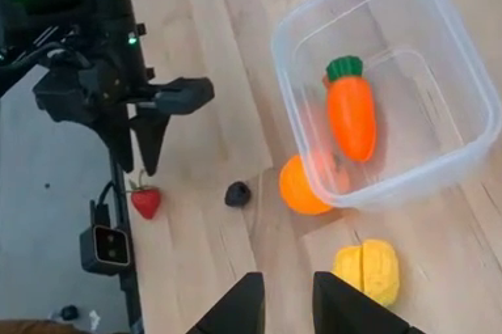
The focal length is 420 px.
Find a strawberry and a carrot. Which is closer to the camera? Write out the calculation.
Strawberry: pixel (144, 198), depth ≈ 47.0 cm
Carrot: pixel (351, 114), depth ≈ 34.2 cm
Compare the depths: 34.2 < 47.0
Closer: carrot
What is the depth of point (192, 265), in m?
0.438
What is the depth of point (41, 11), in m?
0.321
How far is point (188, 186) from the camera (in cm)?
47.0
